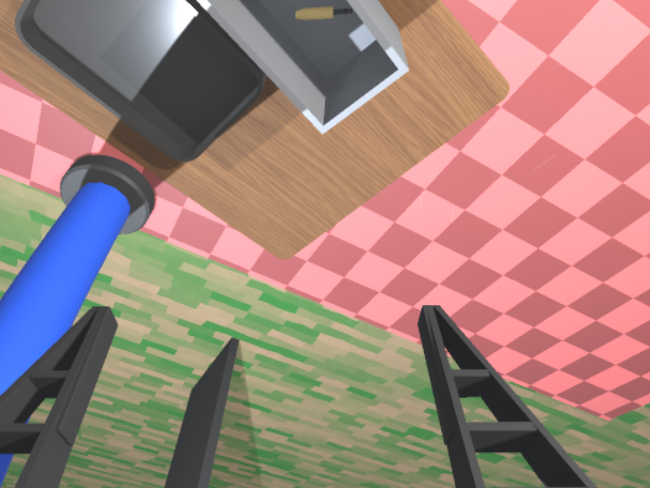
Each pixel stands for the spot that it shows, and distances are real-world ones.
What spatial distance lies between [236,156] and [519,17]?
0.261 meters

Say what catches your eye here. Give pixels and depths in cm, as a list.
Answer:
- tray (137, 41): 35.0 cm
- bin (308, 50): 35.2 cm
- plug (320, 12): 32.5 cm

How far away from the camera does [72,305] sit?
33.8cm

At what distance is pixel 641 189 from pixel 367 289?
0.962ft

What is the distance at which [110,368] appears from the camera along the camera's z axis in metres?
1.880

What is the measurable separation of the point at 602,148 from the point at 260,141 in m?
0.308

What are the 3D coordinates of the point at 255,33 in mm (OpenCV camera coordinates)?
(-47, -139, 291)

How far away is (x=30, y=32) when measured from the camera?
1.109 ft

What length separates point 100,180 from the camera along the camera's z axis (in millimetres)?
426

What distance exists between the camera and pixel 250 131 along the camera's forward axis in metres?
0.407

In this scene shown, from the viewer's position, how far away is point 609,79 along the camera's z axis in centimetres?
36.6

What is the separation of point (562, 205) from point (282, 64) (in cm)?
31.6

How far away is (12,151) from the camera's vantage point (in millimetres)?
429

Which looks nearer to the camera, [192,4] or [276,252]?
[192,4]

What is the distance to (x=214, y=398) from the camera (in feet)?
5.070

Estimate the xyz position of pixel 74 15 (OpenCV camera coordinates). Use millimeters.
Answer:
(-196, -179, 337)
